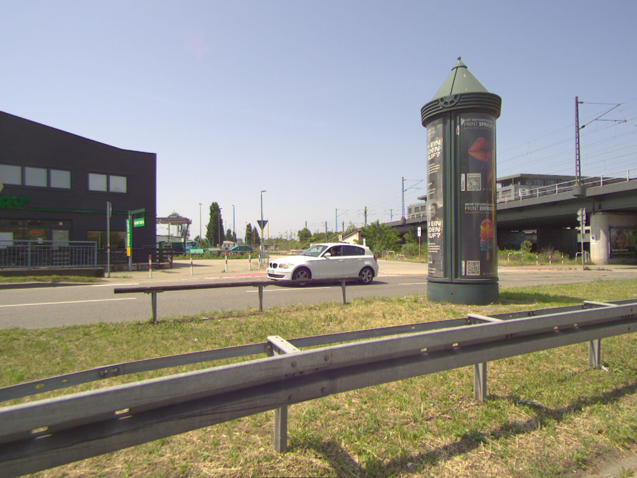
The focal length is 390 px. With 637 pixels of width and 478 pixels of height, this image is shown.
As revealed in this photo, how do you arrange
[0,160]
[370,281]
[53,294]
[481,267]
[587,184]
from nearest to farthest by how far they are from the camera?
[481,267], [53,294], [370,281], [0,160], [587,184]

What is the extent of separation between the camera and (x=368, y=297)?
29.2ft

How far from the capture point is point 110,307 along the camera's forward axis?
795cm

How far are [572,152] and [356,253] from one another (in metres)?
34.1

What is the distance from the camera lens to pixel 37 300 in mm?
8505

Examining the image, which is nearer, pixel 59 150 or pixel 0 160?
pixel 0 160

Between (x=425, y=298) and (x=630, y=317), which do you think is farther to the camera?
(x=425, y=298)

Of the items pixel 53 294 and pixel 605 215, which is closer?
pixel 53 294

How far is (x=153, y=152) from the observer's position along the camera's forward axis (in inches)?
1017

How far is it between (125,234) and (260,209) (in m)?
37.2

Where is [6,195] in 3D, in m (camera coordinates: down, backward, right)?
(-2.26, -20.37, -16.83)

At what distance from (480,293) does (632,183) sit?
110 feet

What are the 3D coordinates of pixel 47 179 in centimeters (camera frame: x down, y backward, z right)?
(-332, -2193, -1563)

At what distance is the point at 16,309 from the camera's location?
293 inches

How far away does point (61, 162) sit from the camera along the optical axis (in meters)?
22.3

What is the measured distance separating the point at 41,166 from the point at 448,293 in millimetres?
23308

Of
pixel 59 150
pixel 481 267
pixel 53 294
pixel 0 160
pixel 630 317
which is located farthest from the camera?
pixel 59 150

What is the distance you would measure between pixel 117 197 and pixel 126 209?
33.6 inches

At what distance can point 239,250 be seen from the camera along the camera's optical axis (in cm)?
5489

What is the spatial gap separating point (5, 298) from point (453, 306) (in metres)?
9.86

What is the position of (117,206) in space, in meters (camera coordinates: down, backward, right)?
(-1.98, -24.28, -12.76)

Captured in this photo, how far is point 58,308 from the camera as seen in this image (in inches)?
297

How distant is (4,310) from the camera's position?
7082mm
